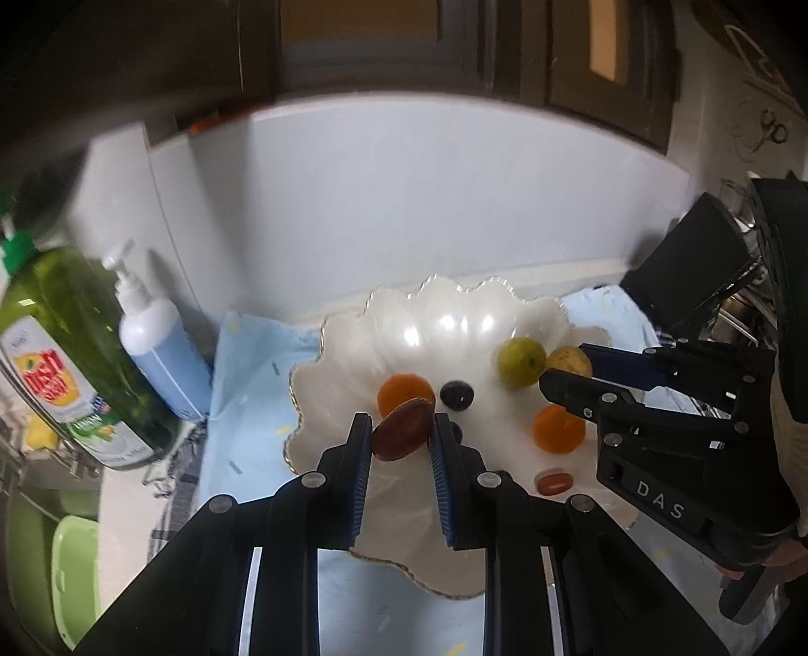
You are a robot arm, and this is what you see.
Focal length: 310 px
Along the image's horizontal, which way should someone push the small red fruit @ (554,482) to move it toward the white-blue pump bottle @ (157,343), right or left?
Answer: left
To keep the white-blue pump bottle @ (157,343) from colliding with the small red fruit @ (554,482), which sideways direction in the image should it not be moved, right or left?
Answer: right
